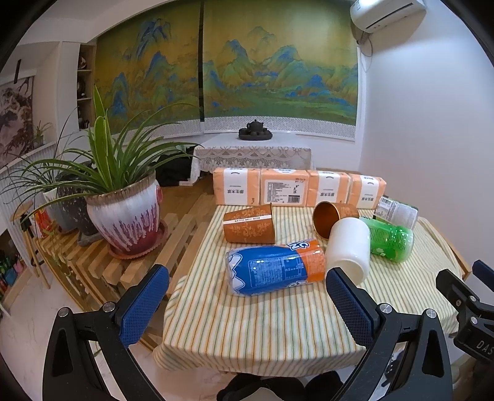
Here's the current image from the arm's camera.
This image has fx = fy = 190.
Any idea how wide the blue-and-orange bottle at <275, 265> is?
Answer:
roughly 5.8 cm
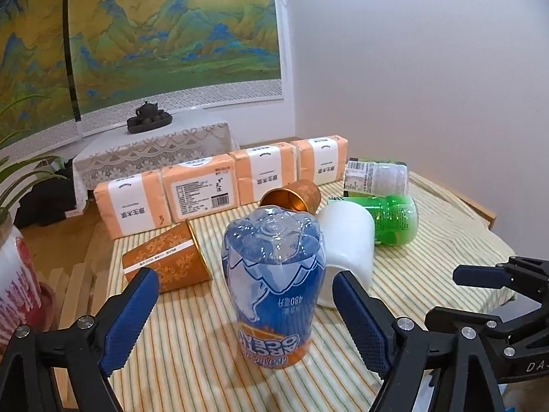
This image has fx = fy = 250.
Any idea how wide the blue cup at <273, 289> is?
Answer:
roughly 5.8 cm
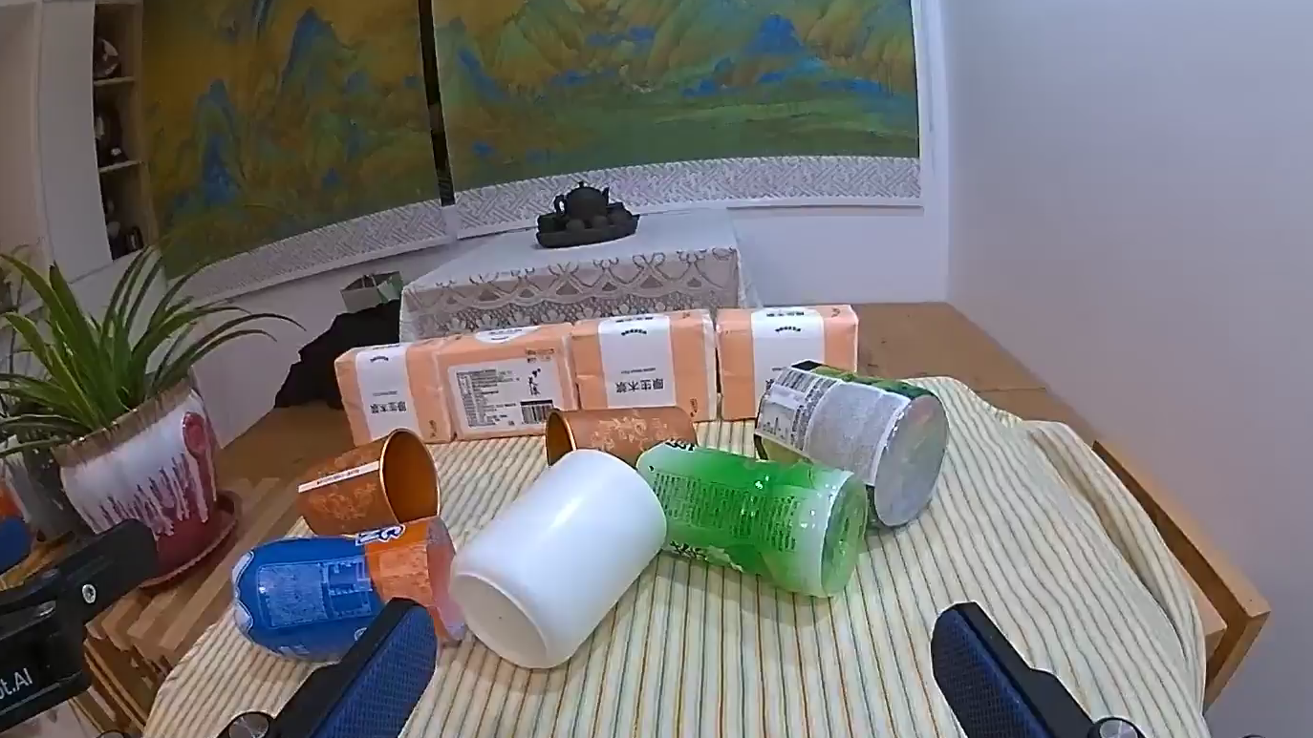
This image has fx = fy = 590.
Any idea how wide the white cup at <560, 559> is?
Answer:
roughly 6.9 cm
